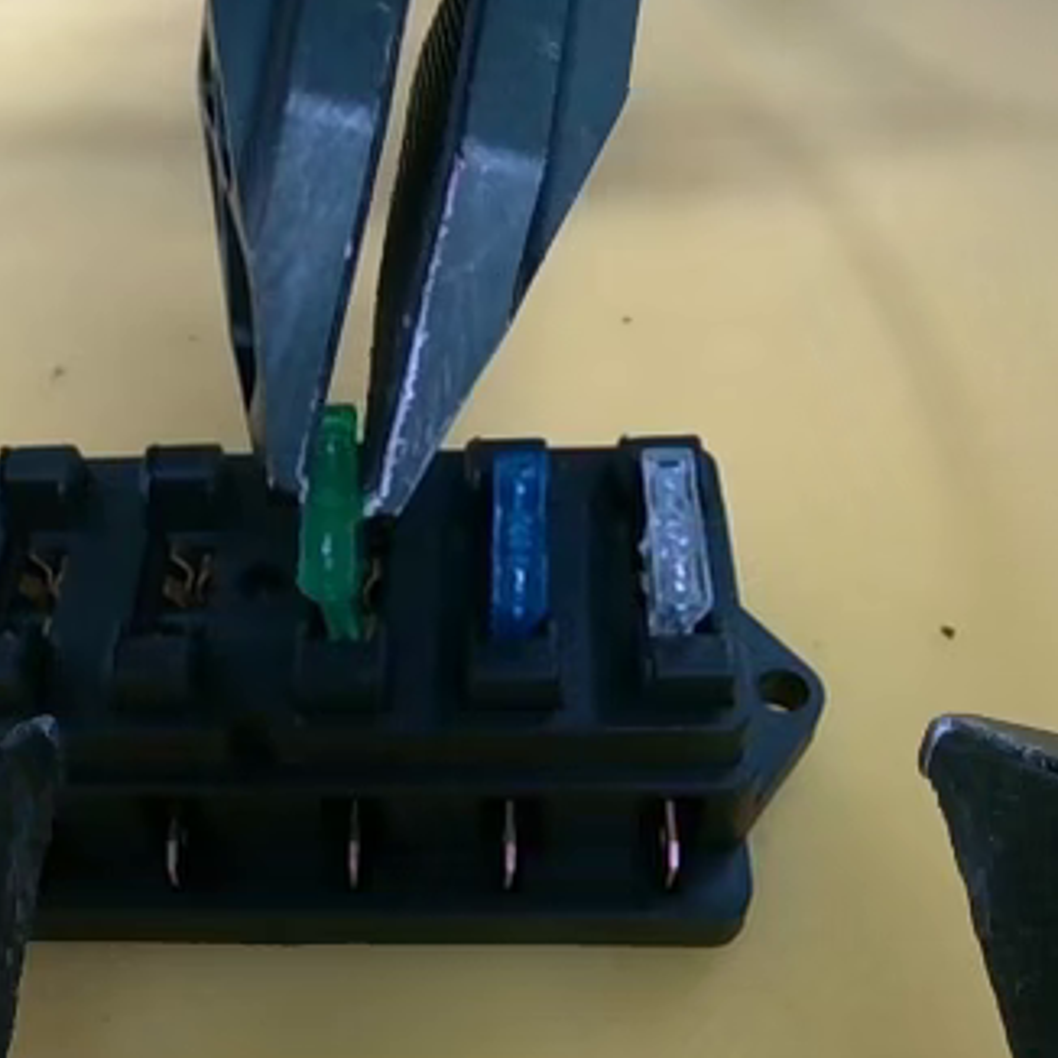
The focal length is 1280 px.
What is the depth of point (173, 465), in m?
0.134
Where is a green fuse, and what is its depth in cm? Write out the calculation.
Position in the image: (335, 514)
Endpoints: (329, 407), (329, 631)
Apparent size = 631 - 407 = 224 px
True size ≈ 2.1 cm
Distance = focal length * true size / apparent size = 1280 * 2.1 / 224 = 12.0 cm
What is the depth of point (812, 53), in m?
0.226
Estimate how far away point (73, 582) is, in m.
0.133
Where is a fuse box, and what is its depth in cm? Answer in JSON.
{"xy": [309, 709], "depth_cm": 11.6}
